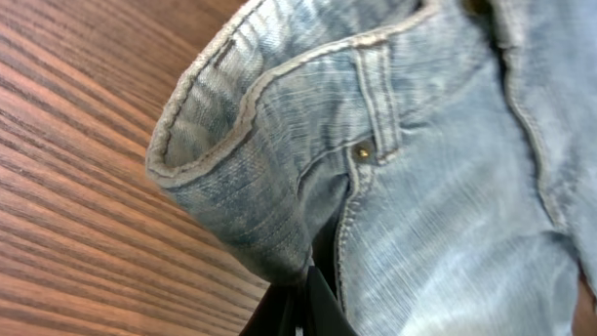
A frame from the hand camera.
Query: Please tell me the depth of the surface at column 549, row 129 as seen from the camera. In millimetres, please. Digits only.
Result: 194
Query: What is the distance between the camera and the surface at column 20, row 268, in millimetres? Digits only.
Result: 119
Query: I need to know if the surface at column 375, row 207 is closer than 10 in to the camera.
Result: yes
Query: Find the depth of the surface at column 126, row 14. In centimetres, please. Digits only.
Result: 10.2
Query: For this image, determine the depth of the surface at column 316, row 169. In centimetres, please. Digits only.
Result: 12.8
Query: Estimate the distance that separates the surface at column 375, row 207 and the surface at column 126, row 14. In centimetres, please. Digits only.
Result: 12.3
